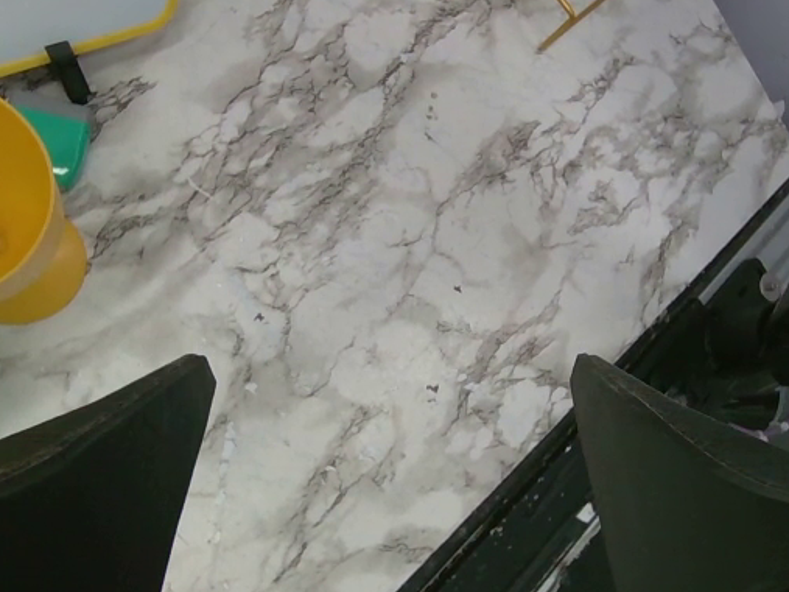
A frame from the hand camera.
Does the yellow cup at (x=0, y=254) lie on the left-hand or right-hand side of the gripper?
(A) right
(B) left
B
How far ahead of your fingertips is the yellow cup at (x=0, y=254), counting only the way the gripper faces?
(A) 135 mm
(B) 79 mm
A
